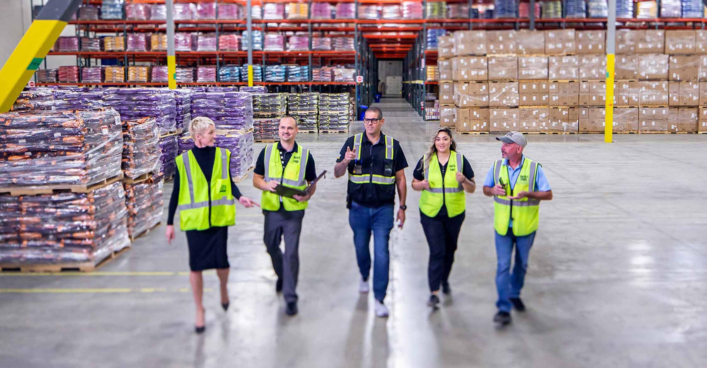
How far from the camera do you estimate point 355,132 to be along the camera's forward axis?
21406 millimetres

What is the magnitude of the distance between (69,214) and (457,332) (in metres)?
3.81

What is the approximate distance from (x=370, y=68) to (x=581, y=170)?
2902 centimetres

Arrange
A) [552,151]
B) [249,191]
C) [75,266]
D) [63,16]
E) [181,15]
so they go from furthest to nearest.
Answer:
[181,15] > [552,151] > [249,191] > [63,16] > [75,266]

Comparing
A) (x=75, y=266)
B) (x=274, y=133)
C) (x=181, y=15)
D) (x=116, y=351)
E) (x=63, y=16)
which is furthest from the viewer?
(x=181, y=15)

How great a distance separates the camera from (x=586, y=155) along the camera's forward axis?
49.3ft

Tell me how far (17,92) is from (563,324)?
647 cm

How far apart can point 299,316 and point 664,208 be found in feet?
20.5

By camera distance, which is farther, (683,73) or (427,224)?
(683,73)

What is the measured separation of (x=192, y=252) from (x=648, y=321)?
3377 mm

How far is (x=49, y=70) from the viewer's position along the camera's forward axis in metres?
24.8

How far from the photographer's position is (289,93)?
21.0 metres

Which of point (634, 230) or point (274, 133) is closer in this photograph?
point (634, 230)

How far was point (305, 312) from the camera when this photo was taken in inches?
201

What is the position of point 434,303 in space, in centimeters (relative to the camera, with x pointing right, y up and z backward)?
(64, -94, -523)

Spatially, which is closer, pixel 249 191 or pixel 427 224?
pixel 427 224

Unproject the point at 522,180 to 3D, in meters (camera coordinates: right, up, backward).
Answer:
(1.22, 0.03, -4.80)

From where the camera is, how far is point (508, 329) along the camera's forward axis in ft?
15.7

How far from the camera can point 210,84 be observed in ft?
80.6

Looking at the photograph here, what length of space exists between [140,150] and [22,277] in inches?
80.7

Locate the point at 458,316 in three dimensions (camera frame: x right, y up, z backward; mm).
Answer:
(792, -1000, -5047)

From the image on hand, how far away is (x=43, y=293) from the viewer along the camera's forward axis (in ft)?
18.6

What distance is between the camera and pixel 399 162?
16.6 feet
